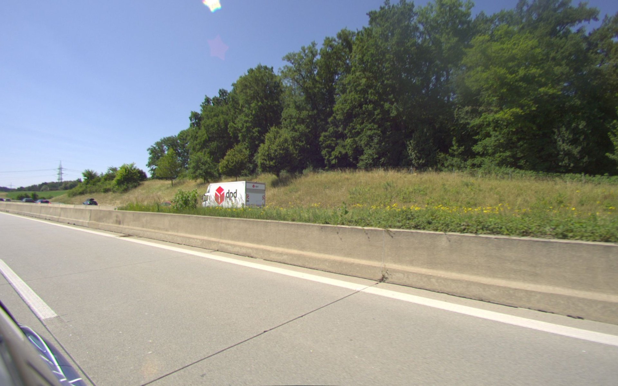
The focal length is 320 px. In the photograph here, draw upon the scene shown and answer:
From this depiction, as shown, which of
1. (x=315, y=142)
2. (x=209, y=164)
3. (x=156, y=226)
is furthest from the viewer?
(x=209, y=164)

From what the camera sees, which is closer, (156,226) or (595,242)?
(595,242)

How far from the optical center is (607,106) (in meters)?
40.7

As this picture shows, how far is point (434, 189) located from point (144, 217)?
2786 cm

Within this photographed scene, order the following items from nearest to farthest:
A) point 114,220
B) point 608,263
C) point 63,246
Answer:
point 608,263 < point 63,246 < point 114,220

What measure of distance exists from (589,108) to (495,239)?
46682 millimetres

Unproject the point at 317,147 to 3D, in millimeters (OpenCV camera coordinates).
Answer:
(2717, -9022, 67684)

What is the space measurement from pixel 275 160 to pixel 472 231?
45.4 metres

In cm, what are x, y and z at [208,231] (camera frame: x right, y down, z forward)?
(-278, 111, 930)

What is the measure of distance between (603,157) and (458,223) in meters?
46.0

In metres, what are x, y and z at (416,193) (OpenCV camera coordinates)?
(11.30, 0.13, 32.45)

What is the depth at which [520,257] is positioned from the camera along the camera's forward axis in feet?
14.3

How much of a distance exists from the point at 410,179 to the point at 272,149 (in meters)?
22.5

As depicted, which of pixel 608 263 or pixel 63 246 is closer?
pixel 608 263

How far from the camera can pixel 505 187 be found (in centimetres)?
2860

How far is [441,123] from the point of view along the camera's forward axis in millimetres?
51299

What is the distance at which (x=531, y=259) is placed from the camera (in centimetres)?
428

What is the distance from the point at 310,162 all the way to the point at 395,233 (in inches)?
2293

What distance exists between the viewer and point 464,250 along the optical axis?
480 cm

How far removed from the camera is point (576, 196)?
2375 centimetres

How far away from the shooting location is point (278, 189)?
3069 centimetres

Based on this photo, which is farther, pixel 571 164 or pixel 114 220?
pixel 571 164

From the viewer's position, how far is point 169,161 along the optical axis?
76674mm
